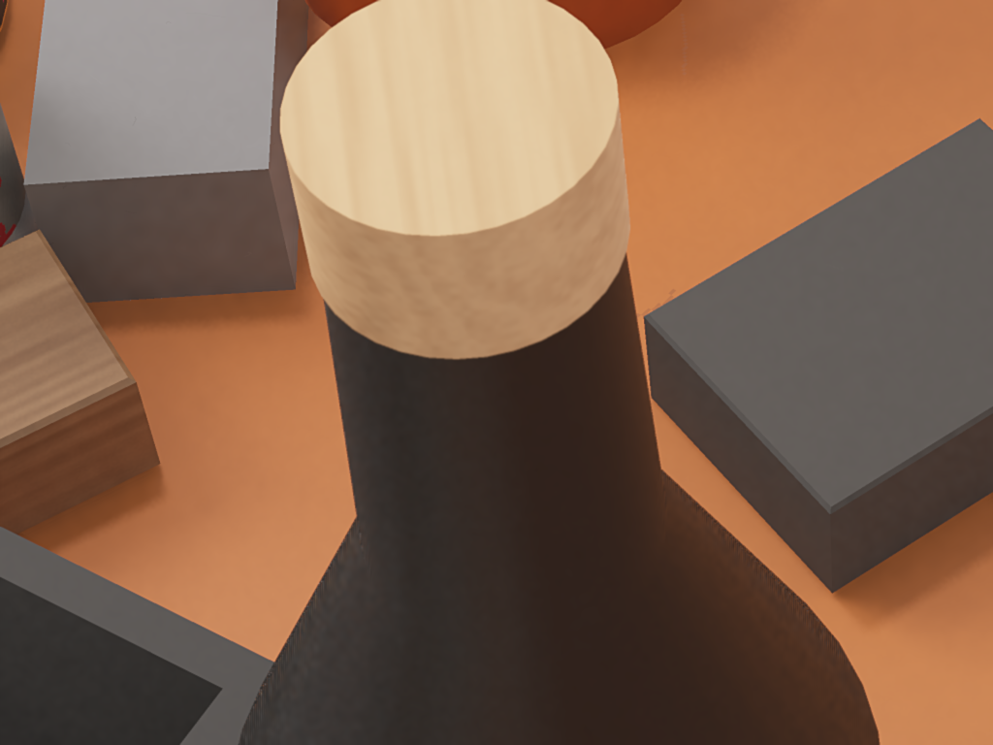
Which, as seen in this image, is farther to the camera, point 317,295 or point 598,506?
point 317,295

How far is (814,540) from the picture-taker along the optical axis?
0.606m

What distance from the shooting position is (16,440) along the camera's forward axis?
61.9 centimetres

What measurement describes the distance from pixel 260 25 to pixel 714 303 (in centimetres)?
11.5

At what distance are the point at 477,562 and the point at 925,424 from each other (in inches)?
11.66

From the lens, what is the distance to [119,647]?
0.534m

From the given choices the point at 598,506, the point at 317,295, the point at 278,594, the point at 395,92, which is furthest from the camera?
the point at 317,295

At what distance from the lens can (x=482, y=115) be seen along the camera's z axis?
11.27 inches

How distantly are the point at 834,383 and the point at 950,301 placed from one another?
0.029 m

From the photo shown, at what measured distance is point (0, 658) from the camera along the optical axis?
1.863 feet

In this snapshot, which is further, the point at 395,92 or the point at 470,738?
the point at 470,738

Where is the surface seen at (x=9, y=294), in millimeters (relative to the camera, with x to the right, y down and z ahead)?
(-96, -15, 640)

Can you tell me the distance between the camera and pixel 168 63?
0.662 m

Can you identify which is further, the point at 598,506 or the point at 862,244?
the point at 862,244

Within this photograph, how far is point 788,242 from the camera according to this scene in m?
0.631

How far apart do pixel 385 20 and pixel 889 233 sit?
0.346 metres

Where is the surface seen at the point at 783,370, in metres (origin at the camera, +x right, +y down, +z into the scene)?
(0.054, 0.000, 0.612)

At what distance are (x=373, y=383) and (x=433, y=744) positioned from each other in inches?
2.01

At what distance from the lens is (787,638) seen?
35.9 cm

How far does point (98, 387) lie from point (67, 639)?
3.52 inches

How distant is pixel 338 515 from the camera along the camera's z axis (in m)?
0.635

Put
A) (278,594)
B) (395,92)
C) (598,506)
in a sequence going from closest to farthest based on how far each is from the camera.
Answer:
(395,92), (598,506), (278,594)

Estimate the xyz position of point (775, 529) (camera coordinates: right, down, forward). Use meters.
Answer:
(0.053, 0.030, 0.621)
